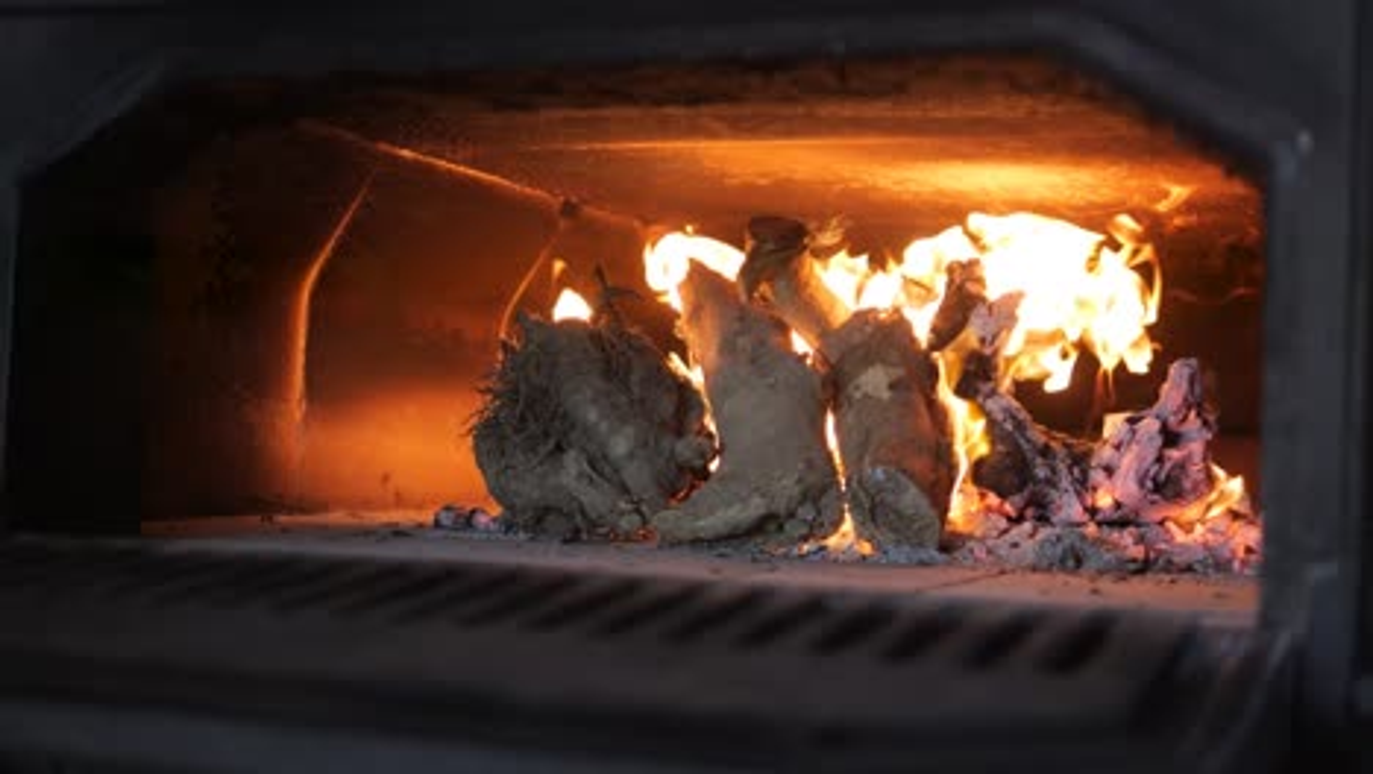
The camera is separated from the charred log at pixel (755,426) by 1.64m.
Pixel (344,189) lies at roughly 1.73m from the camera.
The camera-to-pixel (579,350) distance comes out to 1.73m.
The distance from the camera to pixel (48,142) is 1.51m.
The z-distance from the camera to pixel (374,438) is 1.89m.
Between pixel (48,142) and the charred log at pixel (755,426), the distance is 0.44m.
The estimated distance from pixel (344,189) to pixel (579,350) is 0.18m.
